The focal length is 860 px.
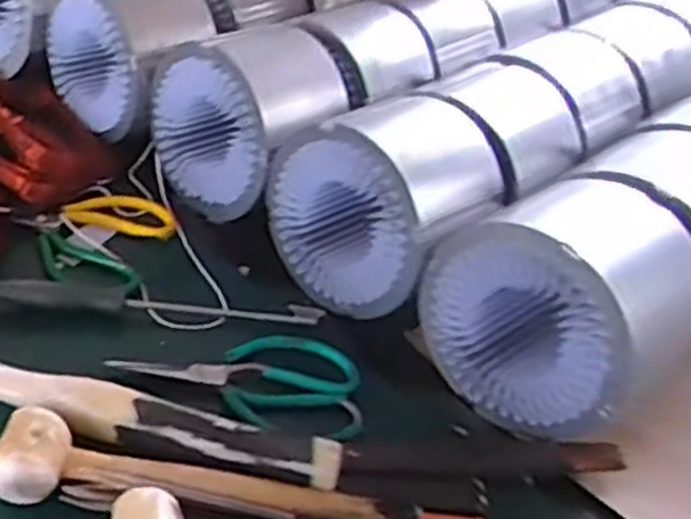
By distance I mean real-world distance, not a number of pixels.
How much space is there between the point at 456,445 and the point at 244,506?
7.49 inches

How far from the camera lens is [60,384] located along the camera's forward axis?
21.78 inches

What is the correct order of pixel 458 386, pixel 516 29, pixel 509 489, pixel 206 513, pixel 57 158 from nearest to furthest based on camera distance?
pixel 206 513 → pixel 509 489 → pixel 458 386 → pixel 57 158 → pixel 516 29

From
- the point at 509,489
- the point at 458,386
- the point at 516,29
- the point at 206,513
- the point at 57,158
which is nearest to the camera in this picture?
the point at 206,513

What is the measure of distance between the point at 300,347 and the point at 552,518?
0.210 metres

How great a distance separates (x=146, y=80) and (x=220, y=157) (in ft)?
0.397

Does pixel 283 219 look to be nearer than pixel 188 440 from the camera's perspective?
No

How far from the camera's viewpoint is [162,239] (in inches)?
30.09

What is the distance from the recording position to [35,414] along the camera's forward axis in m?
0.527

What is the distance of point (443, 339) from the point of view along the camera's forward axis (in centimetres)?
68.1

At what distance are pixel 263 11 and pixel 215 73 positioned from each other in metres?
0.216

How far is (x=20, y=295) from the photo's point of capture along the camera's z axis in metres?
0.647

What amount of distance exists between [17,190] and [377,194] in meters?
0.323

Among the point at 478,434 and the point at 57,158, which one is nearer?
the point at 478,434

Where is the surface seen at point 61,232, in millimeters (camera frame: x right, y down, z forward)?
(-249, -24, 731)

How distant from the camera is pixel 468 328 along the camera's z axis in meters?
0.658

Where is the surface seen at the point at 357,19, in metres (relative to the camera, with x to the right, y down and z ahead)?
(0.006, -0.252, 0.953)

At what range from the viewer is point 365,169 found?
0.673 metres

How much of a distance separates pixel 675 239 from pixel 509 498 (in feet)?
0.716

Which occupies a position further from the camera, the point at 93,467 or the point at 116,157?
the point at 116,157

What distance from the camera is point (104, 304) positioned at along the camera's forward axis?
26.22 inches

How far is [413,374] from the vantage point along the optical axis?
71.2cm

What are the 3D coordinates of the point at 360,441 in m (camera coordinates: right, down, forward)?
(0.008, 0.130, 0.627)
